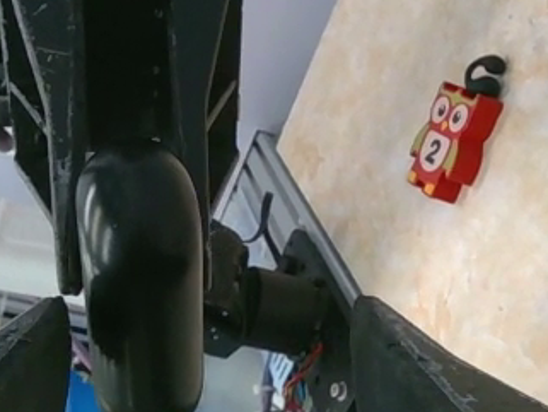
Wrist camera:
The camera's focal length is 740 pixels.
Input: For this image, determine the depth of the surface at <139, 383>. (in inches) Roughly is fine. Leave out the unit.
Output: 6
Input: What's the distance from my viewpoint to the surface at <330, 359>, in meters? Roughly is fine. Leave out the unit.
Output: 0.55
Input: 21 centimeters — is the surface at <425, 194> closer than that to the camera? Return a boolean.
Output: false
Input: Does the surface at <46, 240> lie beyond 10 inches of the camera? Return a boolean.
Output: true
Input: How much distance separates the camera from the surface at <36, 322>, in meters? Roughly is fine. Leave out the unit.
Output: 0.12
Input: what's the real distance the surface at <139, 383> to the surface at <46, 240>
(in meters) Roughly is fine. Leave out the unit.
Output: 0.37
